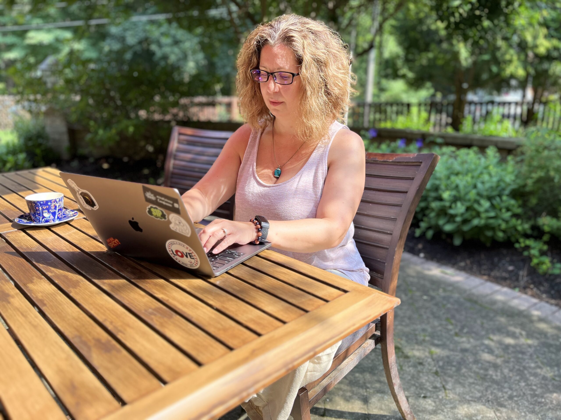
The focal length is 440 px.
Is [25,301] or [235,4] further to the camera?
[235,4]

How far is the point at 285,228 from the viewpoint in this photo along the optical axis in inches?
54.9

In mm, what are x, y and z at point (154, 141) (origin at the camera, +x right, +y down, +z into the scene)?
(-1945, -1060, 6863)

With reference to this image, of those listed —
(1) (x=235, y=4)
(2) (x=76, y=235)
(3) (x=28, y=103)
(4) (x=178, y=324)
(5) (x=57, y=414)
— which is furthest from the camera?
(3) (x=28, y=103)

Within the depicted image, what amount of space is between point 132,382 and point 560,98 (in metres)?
10.4

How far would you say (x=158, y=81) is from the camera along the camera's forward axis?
6.64 meters

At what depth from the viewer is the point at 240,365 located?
803mm

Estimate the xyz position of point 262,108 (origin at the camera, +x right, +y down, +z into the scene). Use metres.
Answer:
(-0.08, -0.43, 1.86)

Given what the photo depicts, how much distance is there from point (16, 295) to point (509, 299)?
2.79 m

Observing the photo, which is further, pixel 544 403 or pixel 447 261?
pixel 447 261

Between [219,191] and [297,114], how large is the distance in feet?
1.51

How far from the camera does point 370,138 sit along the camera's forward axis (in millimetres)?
5930

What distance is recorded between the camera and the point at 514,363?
2199mm

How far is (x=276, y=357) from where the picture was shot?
836 millimetres

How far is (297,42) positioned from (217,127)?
5.70 m

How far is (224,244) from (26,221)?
0.83 m

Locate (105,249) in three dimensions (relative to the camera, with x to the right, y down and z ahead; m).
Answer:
(-0.54, 0.12, 1.36)

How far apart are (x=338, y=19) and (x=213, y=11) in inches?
87.6

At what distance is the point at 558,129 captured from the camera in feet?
17.3

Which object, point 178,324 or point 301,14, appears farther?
point 301,14

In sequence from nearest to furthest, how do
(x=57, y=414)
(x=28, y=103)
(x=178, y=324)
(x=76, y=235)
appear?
(x=57, y=414)
(x=178, y=324)
(x=76, y=235)
(x=28, y=103)

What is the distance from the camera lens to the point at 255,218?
4.46ft

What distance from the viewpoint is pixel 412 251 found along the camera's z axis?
3721mm
